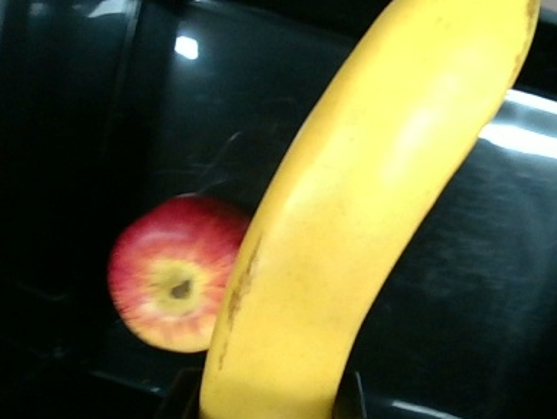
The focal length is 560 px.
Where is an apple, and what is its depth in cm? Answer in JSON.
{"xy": [170, 262], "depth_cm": 23.9}
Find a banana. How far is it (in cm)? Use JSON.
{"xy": [398, 117], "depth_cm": 12.2}
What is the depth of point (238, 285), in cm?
13.2
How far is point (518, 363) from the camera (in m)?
0.301
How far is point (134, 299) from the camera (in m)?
0.244
